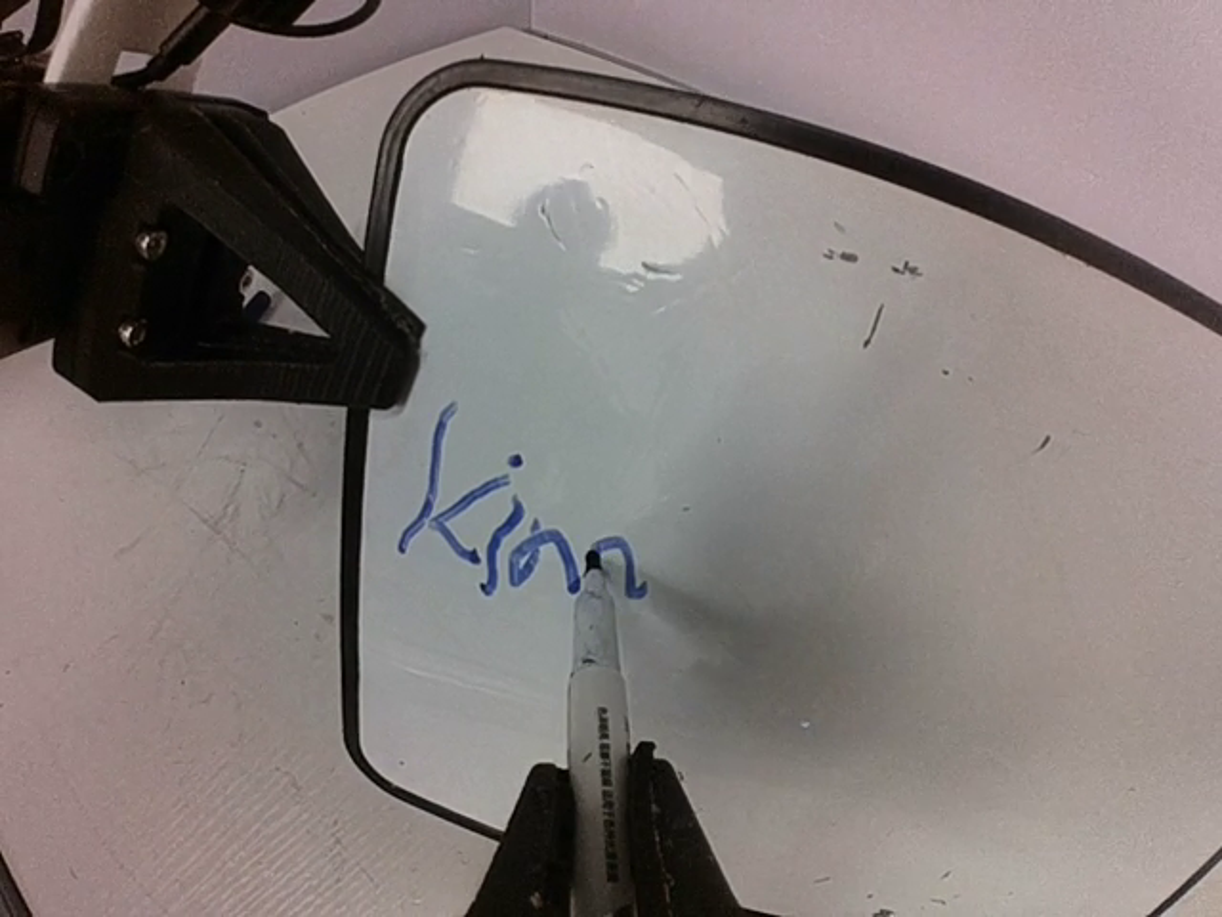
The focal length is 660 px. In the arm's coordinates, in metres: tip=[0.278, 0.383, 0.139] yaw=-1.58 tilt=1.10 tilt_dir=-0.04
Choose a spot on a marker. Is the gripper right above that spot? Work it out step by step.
Marker: pixel (596, 682)
Spot straight below the gripper: (611, 793)
Gap right in the picture ≈ -0.003 m
Gap up in the picture ≈ 0.017 m
Picture right, in the arm's axes = (cos(yaw), sin(yaw)) = (cos(-1.58), sin(-1.58)) = (-0.009, -1.000)
Picture up, in the arm's axes = (-sin(yaw), cos(yaw)) = (1.000, -0.009)
Move = gap right × picture right + gap up × picture up = -0.003 × (-0.009, -1.000) + 0.017 × (1.000, -0.009) = (0.017, 0.003) m
Goal = tip + move = (0.278, 0.383) + (0.017, 0.003) = (0.295, 0.386) m
Length of the move = √(0.017² + 0.003²) = 0.017 m
Lined up (within 0.02 m)? 0.017 < 0.02, so yes
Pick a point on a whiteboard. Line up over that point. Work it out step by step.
Whiteboard: pixel (898, 453)
Spot straight below the gripper: (611, 793)
Gap right in the picture ≈ 0.053 m
Gap up in the picture ≈ 0.053 m
Picture right, in the arm's axes = (cos(yaw), sin(yaw)) = (cos(-1.58), sin(-1.58)) = (-0.009, -1.000)
Picture up, in the arm's axes = (-sin(yaw), cos(yaw)) = (1.000, -0.009)
Move = gap right × picture right + gap up × picture up = 0.053 × (-0.009, -1.000) + 0.053 × (1.000, -0.009) = (0.053, -0.053) m
Goal = tip + move = (0.278, 0.383) + (0.053, -0.053) = (0.331, 0.330) m
Length of the move = √(0.053² + (-0.053)²) = 0.075 m
Lined up already (within 0.02 m)? 0.075 ≥ 0.02, so no
